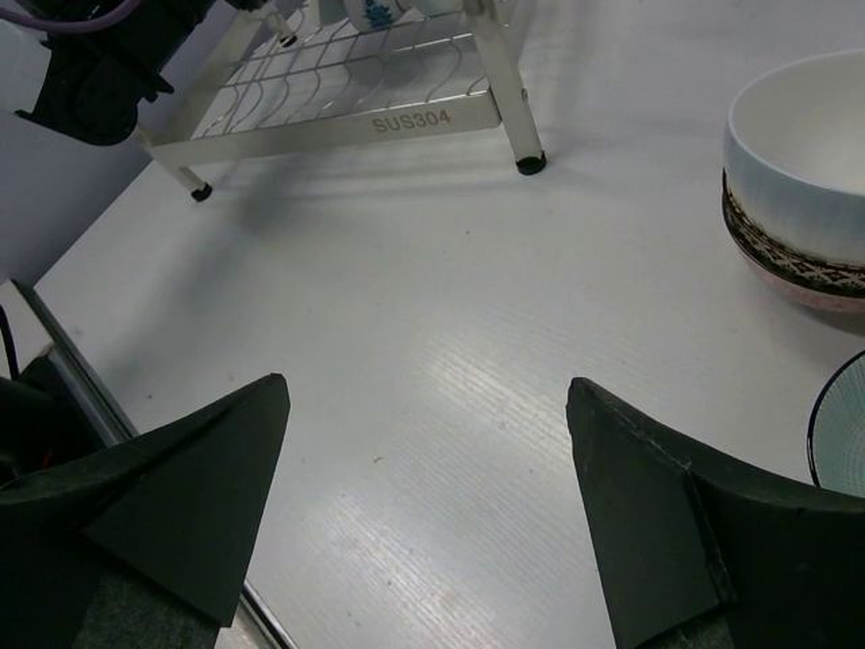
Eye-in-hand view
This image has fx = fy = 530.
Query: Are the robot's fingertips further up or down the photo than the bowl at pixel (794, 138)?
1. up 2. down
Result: 2
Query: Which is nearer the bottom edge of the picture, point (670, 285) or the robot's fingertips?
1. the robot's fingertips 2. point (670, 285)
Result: 1
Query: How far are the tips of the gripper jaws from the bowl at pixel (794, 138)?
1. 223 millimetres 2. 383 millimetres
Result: 1
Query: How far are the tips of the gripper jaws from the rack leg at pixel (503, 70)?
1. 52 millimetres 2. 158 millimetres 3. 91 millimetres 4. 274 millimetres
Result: 4
